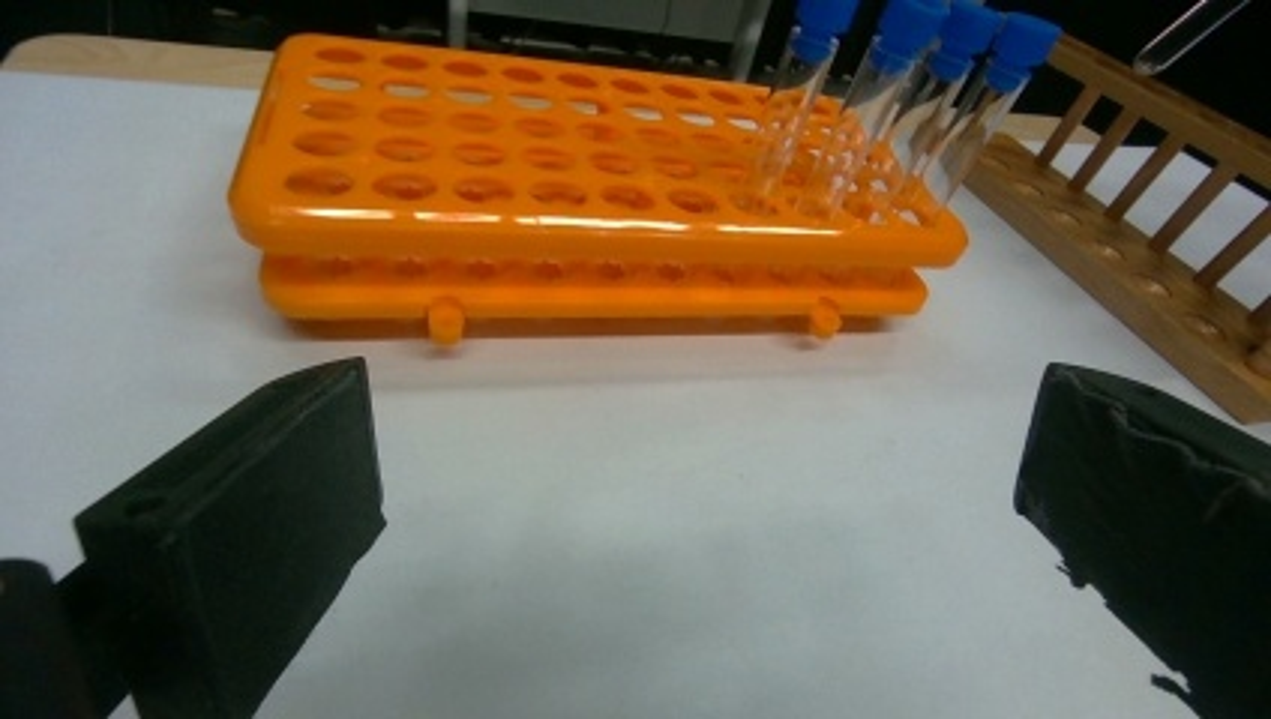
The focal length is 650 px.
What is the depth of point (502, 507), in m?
0.175
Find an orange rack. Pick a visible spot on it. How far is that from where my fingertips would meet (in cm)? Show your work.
Where the fingertips would meet: pixel (690, 403), depth ≈ 11.4 cm
Orange rack: pixel (466, 187), depth ≈ 19.9 cm
Forward = object depth - fingertip depth = 19.9 - 11.4 = 8.5 cm
Right of the fingertips ≈ -6.1 cm
Down from the fingertips ≈ -6.1 cm
Total distance = sqrt(forward^2 + right^2 + down^2) = sqrt(8.5^2 + (-6.1)^2 + (-6.1)^2) = 12.1 cm
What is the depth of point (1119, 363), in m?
0.290
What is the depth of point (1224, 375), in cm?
27.9
